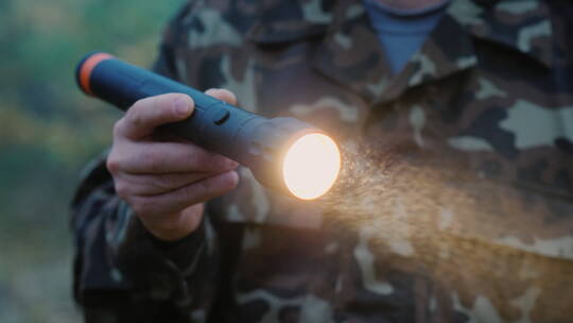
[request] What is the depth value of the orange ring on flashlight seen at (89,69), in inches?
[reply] 30.7 inches
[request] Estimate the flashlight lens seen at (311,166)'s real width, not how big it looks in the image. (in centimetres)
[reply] 4.4 centimetres
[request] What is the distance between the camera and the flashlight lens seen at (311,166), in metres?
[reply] 0.578 metres
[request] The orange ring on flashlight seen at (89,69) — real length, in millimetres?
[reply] 35 millimetres
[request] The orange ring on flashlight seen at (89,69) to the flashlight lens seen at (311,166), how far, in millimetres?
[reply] 289 millimetres
